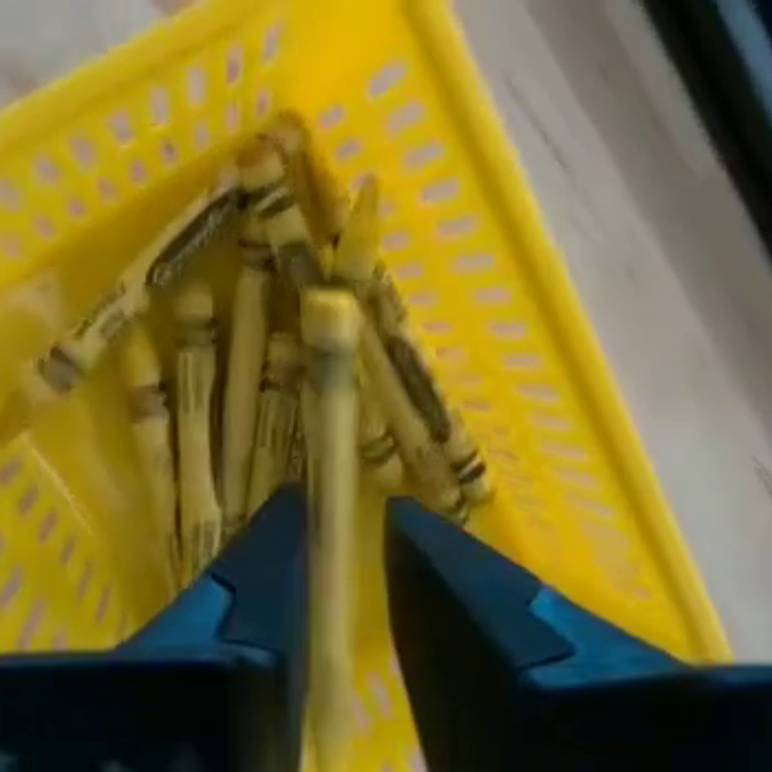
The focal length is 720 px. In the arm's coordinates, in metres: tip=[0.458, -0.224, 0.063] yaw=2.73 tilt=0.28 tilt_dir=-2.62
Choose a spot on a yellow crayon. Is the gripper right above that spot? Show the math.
Yellow crayon: pixel (331, 420)
Where the gripper would land: (317, 464)
Gap right in the image ≈ 0.004 m
Gap up in the image ≈ 0.009 m
Image right, in the arm's axes = (cos(yaw), sin(yaw)) = (cos(2.73), sin(2.73)) = (-0.916, 0.400)
Image up, in the arm's axes = (-sin(yaw), cos(yaw)) = (-0.400, -0.916)
Move = gap right × image right + gap up × image up = 0.004 × (-0.916, 0.400) + 0.009 × (-0.400, -0.916) = (-0.007, -0.007) m
New position = tip + move = (0.458, -0.224) + (-0.007, -0.007) = (0.451, -0.231) m
Distance to move = √((-0.007)² + (-0.007)²) = 0.010 m
Lined up (within 0.02 m)? 0.010 < 0.02, so yes
